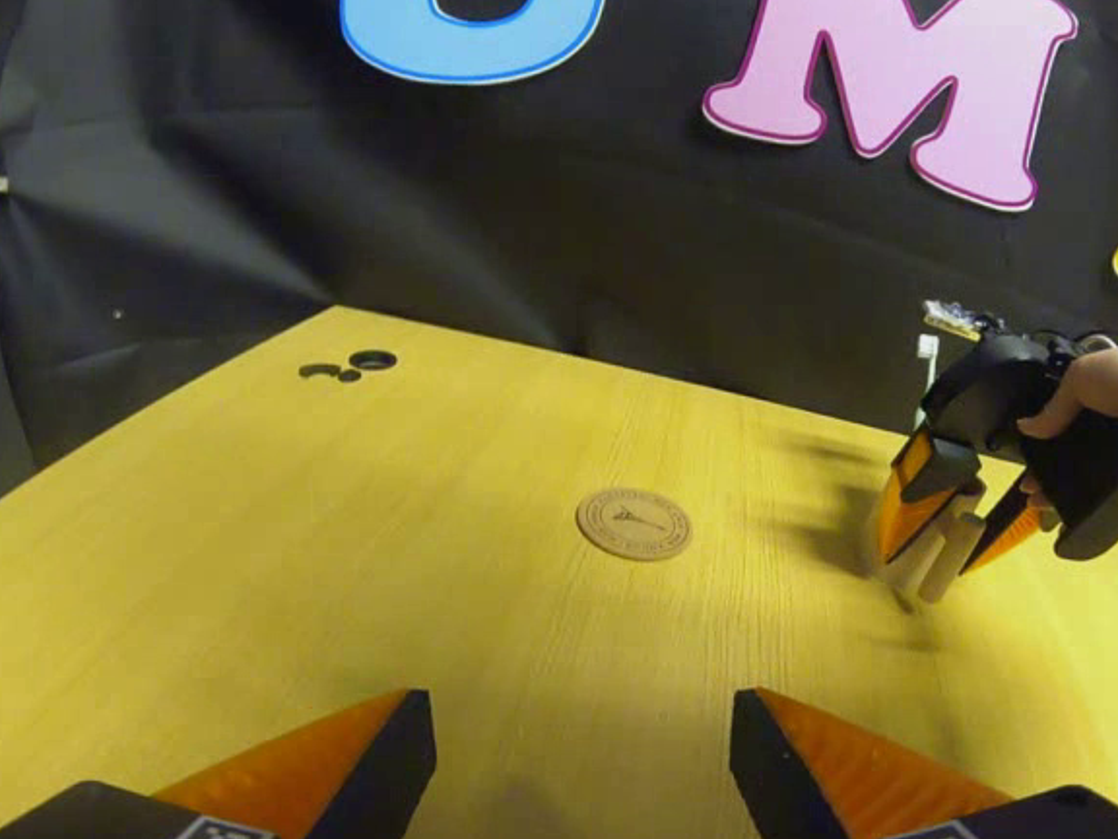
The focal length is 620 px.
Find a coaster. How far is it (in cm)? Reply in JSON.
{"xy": [635, 523], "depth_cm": 46.9}
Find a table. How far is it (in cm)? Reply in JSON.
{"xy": [435, 568], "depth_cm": 38.7}
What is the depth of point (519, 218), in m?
0.621
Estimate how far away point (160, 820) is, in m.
0.065
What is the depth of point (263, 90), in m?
0.528
